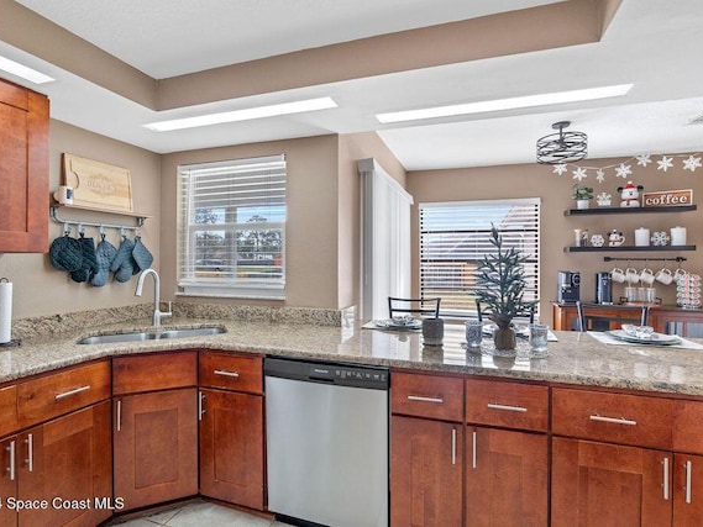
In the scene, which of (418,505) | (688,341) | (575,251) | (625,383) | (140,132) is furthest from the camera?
(575,251)

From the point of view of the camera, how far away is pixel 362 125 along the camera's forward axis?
8.79ft

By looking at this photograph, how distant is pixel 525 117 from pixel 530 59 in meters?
1.55

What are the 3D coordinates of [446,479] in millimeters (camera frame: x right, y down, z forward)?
(425, 965, 1798)

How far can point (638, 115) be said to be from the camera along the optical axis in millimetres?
3186

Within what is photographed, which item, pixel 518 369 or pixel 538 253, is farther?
pixel 538 253

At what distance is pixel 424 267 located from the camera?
5.20 m

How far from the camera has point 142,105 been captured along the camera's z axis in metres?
2.36

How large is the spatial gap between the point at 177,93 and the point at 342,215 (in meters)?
1.29

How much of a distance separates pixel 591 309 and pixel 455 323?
1.99 m

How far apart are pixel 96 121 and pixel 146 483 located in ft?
7.21

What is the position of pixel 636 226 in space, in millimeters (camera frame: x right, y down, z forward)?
(3191, -414, 4514)

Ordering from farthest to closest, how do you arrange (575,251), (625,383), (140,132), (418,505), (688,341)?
1. (575,251)
2. (140,132)
3. (688,341)
4. (418,505)
5. (625,383)

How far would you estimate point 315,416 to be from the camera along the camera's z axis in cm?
201

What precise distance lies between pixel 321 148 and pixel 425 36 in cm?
114

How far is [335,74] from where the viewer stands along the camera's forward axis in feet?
6.79

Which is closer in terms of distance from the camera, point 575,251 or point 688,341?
point 688,341

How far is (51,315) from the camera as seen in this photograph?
2509 mm

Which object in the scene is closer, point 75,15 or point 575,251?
point 75,15

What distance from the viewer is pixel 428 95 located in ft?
7.29

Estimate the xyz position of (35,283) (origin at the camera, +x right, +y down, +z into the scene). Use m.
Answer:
(-1.92, 0.12, 2.43)

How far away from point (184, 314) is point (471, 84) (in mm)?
2649

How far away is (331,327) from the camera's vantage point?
2.77m
